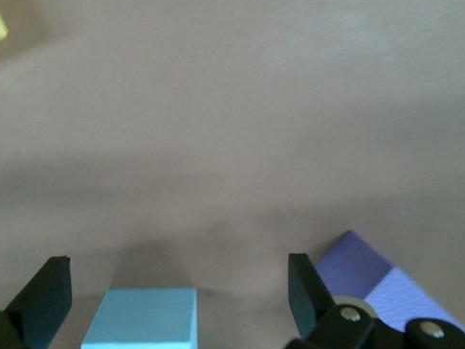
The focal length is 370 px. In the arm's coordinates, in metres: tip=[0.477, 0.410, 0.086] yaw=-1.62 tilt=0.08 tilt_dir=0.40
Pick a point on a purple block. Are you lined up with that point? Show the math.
Purple block: pixel (373, 282)
Where the gripper would land: (191, 208)
Gap right in the image ~ 0.102 m
Gap up in the image ~ -0.028 m
Image right, in the arm's axes = (cos(yaw), sin(yaw)) = (cos(-1.62), sin(-1.62)) = (-0.049, -0.999)
Image up, in the arm's axes = (-sin(yaw), cos(yaw)) = (0.999, -0.049)
Move = gap right * image right + gap up * image up = 0.102 * (-0.049, -0.999) + (-0.028) * (0.999, -0.049) = (-0.033, -0.101) m
Target = tip + move = (0.477, 0.410) + (-0.033, -0.101) = (0.444, 0.309) m
Distance to move = sqrt((-0.033)**2 + (-0.101)**2) = 0.106 m
Lined up (within 0.02 m)? 0.106 >= 0.02, so no
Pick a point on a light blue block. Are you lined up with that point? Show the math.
Light blue block: pixel (141, 321)
Where the gripper would land: (191, 208)
Gap right in the image ~ -0.028 m
Gap up in the image ~ -0.056 m
Image right, in the arm's axes = (cos(yaw), sin(yaw)) = (cos(-1.62), sin(-1.62)) = (-0.049, -0.999)
Image up, in the arm's axes = (-sin(yaw), cos(yaw)) = (0.999, -0.049)
Move = gap right * image right + gap up * image up = -0.028 * (-0.049, -0.999) + (-0.056) * (0.999, -0.049) = (-0.055, 0.031) m
Target = tip + move = (0.477, 0.410) + (-0.055, 0.031) = (0.422, 0.441) m
Distance to move = sqrt((-0.055)**2 + 0.031**2) = 0.063 m
Lined up (within 0.02 m)? 0.063 >= 0.02, so no
